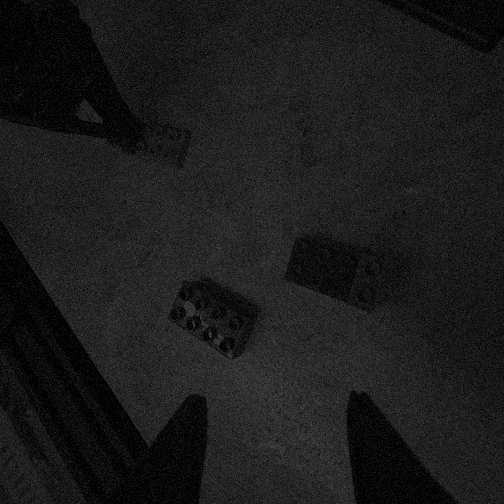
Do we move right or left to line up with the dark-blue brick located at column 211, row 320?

Left

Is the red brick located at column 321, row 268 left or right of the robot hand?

Right

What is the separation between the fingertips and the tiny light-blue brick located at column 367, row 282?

3.9in

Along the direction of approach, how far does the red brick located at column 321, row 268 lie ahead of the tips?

4.3in

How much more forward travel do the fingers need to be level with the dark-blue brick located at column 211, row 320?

4.2in

